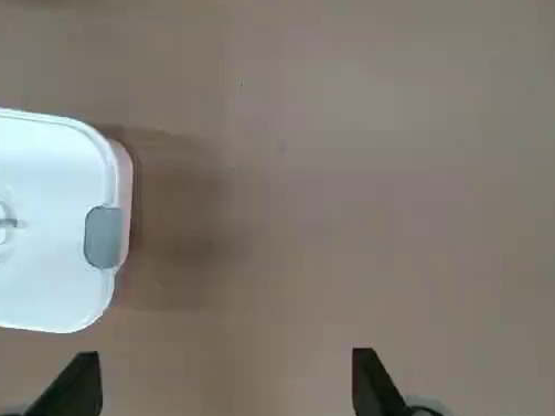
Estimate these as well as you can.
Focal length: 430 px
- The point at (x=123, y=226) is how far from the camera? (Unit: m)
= 0.457
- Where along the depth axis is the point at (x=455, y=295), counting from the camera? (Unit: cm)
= 60.5
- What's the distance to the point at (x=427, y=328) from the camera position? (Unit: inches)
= 24.1
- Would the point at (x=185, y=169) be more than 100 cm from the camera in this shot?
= no
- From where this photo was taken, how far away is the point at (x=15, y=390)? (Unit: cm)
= 61.8
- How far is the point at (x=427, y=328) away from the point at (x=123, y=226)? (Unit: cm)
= 43.5
